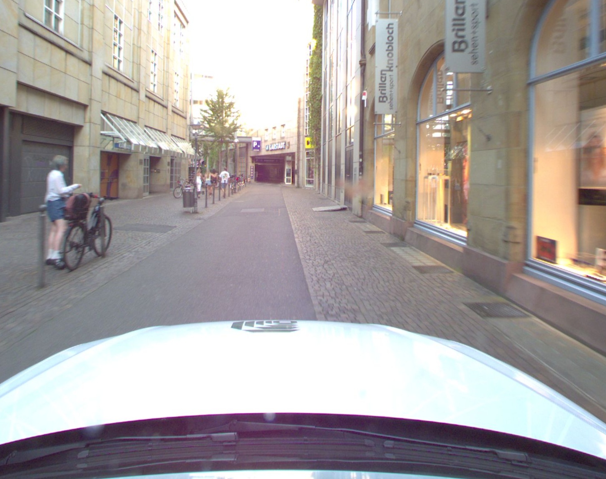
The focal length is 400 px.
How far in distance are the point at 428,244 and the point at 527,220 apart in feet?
8.73

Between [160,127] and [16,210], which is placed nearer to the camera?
[16,210]

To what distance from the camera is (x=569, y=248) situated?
17.1ft

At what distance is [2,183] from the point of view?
9.95 m

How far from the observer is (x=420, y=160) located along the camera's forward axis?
348 inches

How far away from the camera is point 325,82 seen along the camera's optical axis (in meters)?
24.2

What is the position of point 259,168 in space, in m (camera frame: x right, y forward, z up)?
(-6.87, 60.91, 10.91)

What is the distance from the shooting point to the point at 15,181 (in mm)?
11085

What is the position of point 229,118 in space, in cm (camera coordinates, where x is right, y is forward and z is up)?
(-653, 3386, 1045)

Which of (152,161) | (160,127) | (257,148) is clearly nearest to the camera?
(160,127)

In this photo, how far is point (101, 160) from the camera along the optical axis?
1736 centimetres

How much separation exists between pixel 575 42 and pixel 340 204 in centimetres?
1182

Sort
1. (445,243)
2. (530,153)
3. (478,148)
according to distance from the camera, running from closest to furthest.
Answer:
(530,153) < (478,148) < (445,243)

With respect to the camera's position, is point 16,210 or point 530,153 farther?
point 16,210

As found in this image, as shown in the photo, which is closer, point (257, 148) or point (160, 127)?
point (160, 127)

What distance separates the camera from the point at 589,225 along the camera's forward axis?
16.9ft

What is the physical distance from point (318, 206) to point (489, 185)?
11.2m

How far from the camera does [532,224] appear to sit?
5.04 meters

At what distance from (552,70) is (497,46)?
0.88 meters

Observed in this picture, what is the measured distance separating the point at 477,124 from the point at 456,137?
203 centimetres

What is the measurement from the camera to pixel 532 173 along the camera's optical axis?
503 centimetres

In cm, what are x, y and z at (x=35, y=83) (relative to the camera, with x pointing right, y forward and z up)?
(-798, 1065, 453)

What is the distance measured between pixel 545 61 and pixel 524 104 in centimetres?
56
